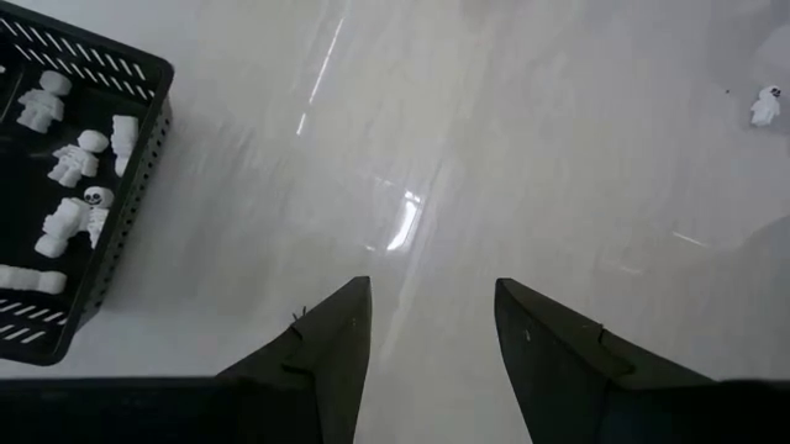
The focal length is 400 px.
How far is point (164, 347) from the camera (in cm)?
24.0
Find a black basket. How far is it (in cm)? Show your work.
Location: (111, 247)
Edge pixels: (87, 31), (87, 322)
Apparent size = 322 - 31 = 291 px
Real size ≈ 14.5 cm
Distance from the camera = focal length * real size / apparent size = 400 * 14.5 / 291 = 19.9 cm
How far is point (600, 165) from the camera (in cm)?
31.0
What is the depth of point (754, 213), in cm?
33.9
